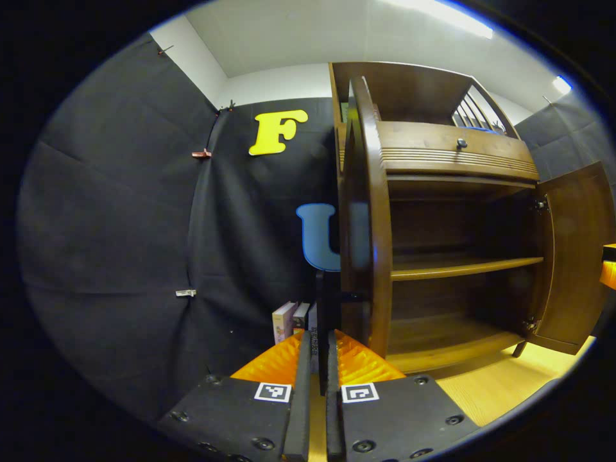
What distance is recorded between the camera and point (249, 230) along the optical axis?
2.871ft

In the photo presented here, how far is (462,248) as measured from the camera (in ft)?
2.00

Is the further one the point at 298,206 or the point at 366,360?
the point at 298,206

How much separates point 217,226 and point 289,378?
2.989ft

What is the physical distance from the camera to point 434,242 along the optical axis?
0.65 meters

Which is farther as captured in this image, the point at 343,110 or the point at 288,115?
the point at 288,115

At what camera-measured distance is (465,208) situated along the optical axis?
0.61 metres

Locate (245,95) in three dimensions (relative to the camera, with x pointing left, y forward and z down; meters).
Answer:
(0.443, 1.070, -1.044)

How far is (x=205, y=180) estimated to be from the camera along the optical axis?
0.88 m

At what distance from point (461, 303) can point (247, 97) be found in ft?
5.78

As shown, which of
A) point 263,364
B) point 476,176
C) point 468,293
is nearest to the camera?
point 263,364

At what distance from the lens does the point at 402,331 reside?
598 millimetres

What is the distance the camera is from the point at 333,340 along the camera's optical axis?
0.11m

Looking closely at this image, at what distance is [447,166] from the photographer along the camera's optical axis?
0.35m

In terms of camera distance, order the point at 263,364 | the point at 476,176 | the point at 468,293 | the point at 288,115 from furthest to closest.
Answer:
1. the point at 288,115
2. the point at 468,293
3. the point at 476,176
4. the point at 263,364

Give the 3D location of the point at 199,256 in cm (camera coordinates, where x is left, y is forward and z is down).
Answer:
(49.1, 82.7, 13.1)

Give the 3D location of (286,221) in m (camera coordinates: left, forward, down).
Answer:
(0.092, 0.876, -0.045)

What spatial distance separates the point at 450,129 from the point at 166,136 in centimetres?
101.0

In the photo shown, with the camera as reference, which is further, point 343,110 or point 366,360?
point 343,110

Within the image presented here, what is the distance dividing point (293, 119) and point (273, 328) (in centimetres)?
117.7

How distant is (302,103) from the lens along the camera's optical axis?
3.093ft

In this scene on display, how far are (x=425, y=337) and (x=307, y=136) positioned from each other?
1.08 meters

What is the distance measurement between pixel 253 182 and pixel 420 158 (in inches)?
28.57
